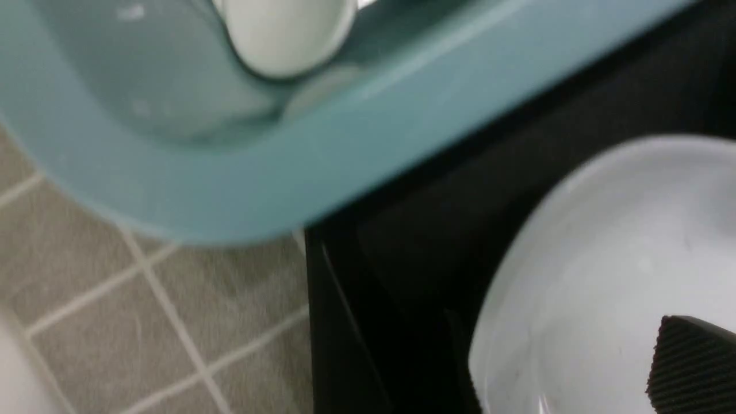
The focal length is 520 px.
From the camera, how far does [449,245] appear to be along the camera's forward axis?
163 mm

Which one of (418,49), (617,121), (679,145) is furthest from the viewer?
(617,121)

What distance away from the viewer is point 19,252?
162mm

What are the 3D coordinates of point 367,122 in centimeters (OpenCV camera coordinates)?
(0.0, -1.3, 7.4)

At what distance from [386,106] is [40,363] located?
0.507ft

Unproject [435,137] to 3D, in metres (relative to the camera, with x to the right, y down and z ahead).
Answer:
(0.009, -0.011, 0.075)

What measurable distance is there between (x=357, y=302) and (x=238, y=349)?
4.3 cm

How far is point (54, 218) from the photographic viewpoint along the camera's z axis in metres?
0.160

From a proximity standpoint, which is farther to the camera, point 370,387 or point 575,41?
point 370,387

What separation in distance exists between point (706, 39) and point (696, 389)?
0.109 m

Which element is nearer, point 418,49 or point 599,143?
point 418,49

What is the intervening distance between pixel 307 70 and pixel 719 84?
0.412 ft

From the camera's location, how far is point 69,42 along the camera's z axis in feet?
0.251

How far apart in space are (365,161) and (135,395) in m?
0.136

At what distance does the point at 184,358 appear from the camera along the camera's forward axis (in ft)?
0.545

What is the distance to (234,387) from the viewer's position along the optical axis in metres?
0.167

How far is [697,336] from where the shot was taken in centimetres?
10.5

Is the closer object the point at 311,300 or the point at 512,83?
the point at 512,83

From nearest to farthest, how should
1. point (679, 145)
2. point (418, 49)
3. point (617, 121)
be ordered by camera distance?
point (418, 49) < point (679, 145) < point (617, 121)

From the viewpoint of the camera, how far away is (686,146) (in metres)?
0.133

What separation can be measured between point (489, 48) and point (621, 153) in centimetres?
7.4

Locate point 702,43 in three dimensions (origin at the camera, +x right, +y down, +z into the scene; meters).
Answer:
(0.100, -0.051, 0.157)

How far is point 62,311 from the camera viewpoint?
0.164m
